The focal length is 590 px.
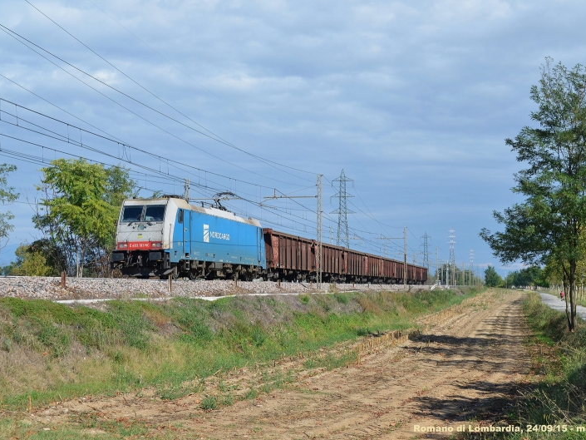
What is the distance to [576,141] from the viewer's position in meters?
22.1

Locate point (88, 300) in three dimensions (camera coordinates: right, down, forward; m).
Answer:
(-5.88, 2.32, 17.14)

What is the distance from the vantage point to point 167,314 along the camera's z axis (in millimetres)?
18816

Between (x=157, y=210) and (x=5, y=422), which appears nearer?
(x=5, y=422)

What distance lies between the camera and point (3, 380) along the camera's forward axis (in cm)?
1176

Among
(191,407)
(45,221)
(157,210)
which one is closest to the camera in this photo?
(191,407)

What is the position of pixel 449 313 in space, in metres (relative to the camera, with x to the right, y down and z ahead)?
(11.80, 7.10, 44.60)

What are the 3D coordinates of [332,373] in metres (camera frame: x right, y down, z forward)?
(1.13, 4.44, 17.09)

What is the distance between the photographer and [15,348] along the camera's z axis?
42.5 feet

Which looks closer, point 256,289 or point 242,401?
point 242,401

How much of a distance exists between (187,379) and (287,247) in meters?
31.0

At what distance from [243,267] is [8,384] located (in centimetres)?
2579

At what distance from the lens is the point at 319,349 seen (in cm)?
2197

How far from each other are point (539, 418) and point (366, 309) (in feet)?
85.2

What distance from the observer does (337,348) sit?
22.8m

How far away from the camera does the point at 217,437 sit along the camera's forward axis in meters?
9.76

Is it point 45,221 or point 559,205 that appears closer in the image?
point 559,205

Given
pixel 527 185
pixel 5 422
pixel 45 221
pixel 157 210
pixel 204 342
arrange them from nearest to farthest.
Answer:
pixel 5 422
pixel 204 342
pixel 527 185
pixel 157 210
pixel 45 221

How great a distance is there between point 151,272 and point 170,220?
8.36 ft

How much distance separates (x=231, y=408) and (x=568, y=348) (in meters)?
13.5

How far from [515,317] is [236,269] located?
22.4m

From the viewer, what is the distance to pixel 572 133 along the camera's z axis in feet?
71.6

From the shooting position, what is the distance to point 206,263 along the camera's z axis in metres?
32.3
